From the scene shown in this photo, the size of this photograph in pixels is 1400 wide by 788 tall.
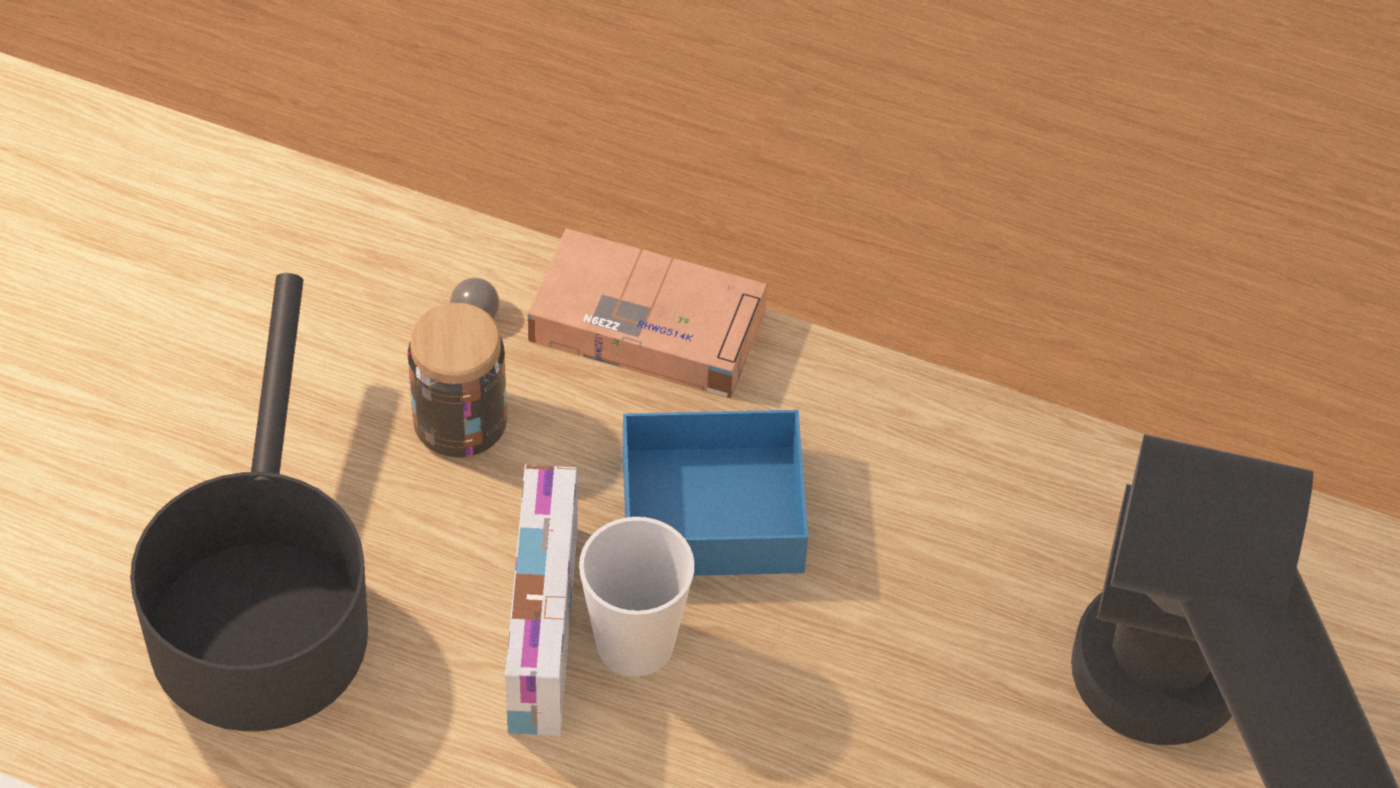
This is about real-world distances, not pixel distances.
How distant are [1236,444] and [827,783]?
1138 millimetres

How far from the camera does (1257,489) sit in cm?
205.3

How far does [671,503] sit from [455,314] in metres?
0.223

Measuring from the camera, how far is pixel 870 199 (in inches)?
141.52

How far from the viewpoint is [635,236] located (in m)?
3.556

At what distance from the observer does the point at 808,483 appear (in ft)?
8.398

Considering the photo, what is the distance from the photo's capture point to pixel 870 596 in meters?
2.502

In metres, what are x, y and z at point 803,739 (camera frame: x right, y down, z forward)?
(0.077, 0.256, 2.429)

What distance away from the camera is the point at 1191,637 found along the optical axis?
233.6 centimetres

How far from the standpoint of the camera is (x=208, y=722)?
2.421 m

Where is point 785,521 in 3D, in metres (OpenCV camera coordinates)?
(0.066, 0.099, 2.535)

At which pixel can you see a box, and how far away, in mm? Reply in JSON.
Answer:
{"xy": [542, 601], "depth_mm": 2391}

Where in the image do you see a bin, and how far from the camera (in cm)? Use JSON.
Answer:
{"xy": [721, 486], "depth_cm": 255.2}

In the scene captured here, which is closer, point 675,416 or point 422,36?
point 675,416

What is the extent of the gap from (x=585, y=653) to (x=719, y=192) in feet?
3.962

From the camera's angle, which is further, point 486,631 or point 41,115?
point 41,115

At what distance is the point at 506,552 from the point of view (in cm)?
251.6

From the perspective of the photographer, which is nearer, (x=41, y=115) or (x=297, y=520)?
(x=297, y=520)

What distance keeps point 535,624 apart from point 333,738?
0.179m
